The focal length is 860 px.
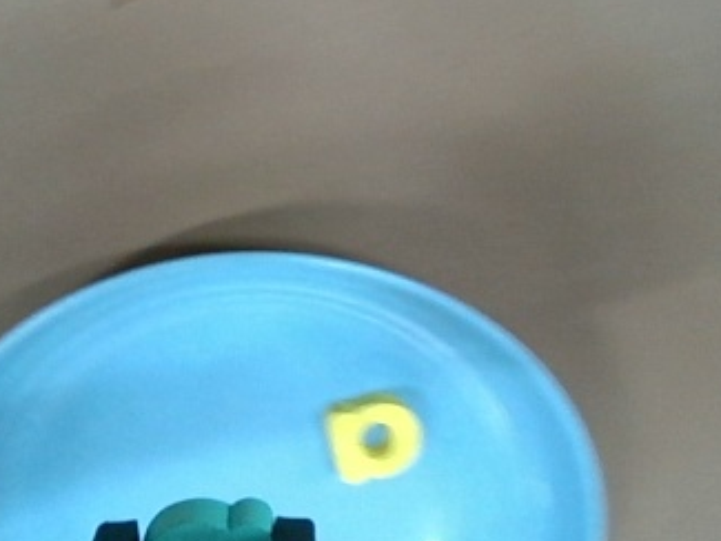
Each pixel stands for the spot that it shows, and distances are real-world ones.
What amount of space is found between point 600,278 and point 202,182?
114 mm

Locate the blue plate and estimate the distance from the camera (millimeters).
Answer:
(56, 393), 227 millimeters

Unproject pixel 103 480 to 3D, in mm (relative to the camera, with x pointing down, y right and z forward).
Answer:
(61, -75, 244)

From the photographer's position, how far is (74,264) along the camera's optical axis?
8.75 inches

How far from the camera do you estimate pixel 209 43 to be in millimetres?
206

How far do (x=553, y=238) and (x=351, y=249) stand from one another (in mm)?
56

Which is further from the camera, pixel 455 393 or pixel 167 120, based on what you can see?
pixel 455 393

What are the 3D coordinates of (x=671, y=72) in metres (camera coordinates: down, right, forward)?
(-0.051, 0.079, 0.228)

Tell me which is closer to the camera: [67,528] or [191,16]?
[191,16]

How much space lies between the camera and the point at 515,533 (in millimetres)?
267

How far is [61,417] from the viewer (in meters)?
0.23

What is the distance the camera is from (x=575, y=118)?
0.23m

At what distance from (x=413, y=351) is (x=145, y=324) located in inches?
2.90

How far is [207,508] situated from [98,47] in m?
0.12

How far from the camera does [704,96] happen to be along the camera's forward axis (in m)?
0.23

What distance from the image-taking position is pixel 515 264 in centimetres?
24.3

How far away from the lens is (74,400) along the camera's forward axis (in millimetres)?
230

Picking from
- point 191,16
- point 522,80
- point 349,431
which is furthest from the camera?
point 349,431
